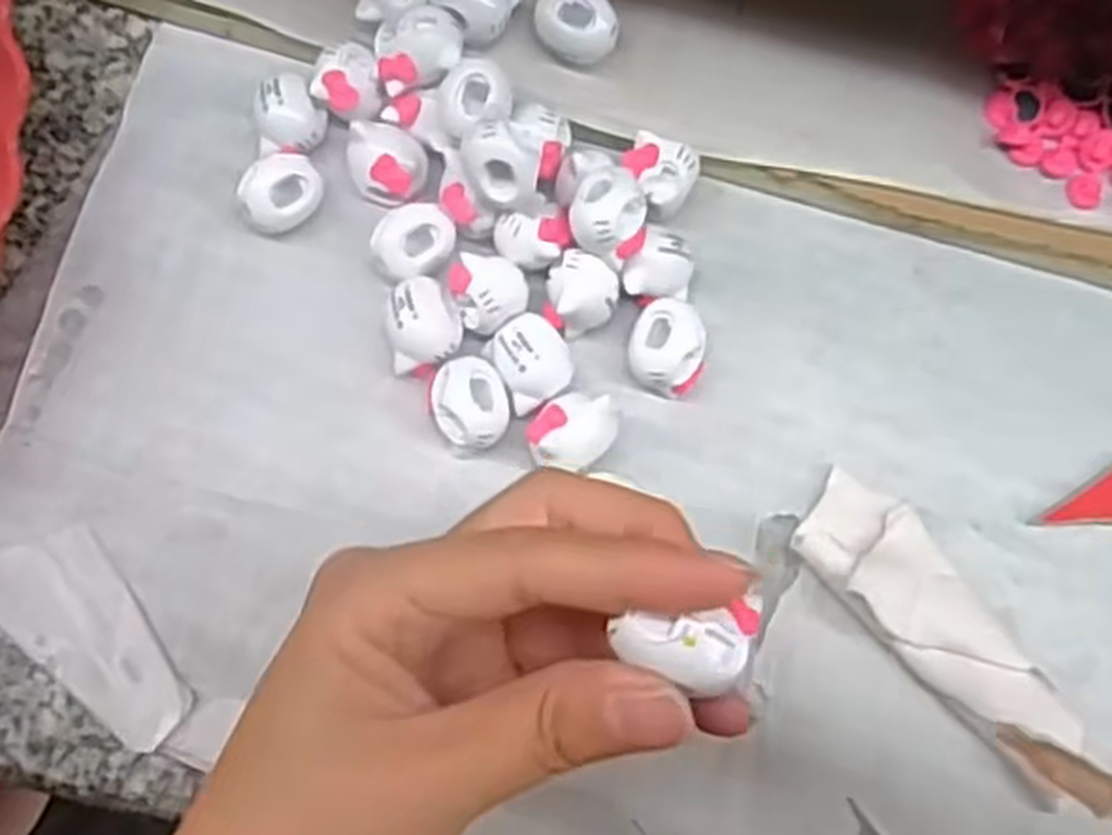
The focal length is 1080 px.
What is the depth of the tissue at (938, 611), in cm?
28.9
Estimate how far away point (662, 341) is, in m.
0.299
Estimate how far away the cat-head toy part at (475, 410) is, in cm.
30.3
